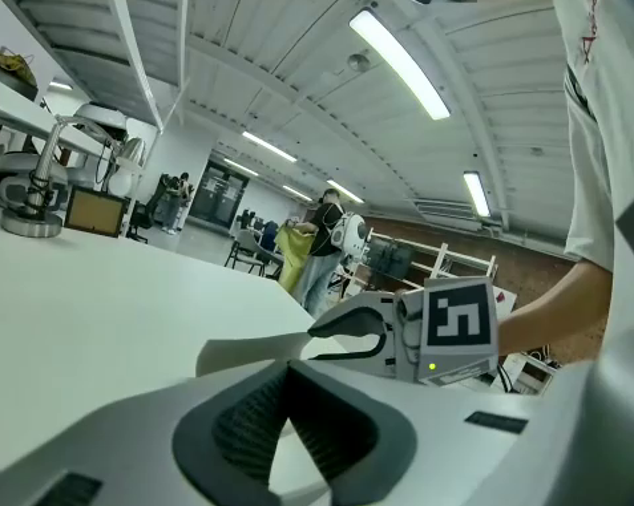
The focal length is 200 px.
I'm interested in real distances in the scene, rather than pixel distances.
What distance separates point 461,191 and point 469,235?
119.1cm

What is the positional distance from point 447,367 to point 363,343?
2816mm

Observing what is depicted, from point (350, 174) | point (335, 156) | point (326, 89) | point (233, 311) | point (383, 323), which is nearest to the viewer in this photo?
point (383, 323)

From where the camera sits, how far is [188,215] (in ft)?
13.866

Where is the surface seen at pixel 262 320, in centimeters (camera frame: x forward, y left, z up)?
(38.1, 10.8, -13.8)

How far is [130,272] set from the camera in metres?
0.287

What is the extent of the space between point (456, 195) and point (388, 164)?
147.1 cm

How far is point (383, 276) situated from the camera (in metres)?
4.669

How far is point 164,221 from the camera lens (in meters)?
3.717

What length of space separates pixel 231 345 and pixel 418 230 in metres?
5.249

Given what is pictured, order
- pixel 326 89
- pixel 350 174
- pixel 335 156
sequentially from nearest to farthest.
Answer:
pixel 326 89, pixel 335 156, pixel 350 174

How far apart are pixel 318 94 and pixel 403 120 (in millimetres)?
1176

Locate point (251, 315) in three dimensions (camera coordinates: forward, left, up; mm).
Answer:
(384, 131, -129)

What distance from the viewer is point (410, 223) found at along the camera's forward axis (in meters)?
4.895

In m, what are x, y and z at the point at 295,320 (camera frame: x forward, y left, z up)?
(0.449, 0.047, -0.158)

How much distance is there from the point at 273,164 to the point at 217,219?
6.388ft

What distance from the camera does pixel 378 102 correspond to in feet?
7.180

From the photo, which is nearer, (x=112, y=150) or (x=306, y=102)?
(x=112, y=150)

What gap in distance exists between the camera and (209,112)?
333.1 centimetres

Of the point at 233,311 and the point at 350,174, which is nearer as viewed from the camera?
the point at 233,311

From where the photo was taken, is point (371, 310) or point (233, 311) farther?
point (233, 311)

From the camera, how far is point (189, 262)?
0.509 m

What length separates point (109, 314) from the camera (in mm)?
168
